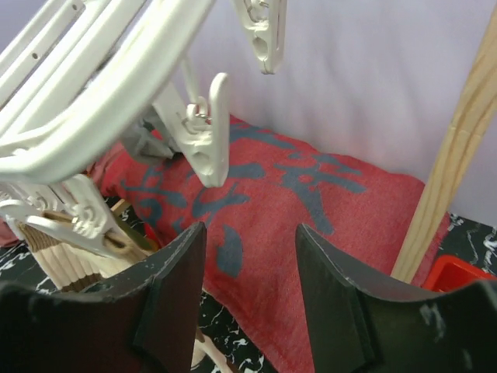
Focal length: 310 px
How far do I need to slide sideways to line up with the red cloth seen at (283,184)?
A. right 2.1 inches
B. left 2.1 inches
A
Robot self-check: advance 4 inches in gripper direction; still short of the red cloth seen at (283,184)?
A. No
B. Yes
B
